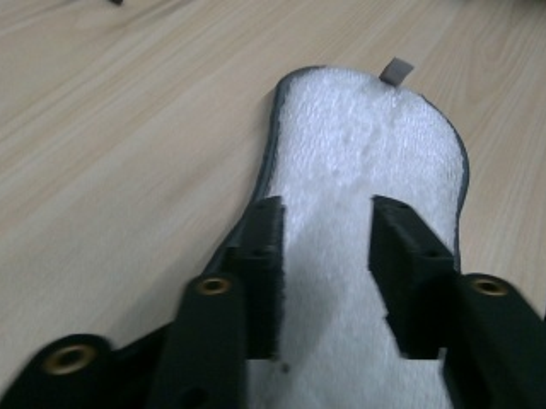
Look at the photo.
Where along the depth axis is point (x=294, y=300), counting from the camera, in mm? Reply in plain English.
Looking through the camera, point (x=294, y=300) is about 109 millimetres away.
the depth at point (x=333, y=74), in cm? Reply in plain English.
Point (x=333, y=74) is at a depth of 17.6 centimetres.
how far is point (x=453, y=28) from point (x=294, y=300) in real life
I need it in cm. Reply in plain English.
The Euclidean distance from point (x=294, y=300) to point (x=453, y=28) measures 23.2 centimetres.
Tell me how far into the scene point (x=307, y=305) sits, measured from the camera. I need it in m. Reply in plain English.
Point (x=307, y=305) is at a depth of 0.110 metres.
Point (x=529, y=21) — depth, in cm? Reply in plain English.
The depth of point (x=529, y=21) is 27.0 centimetres.
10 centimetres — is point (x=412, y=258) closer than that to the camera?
Yes
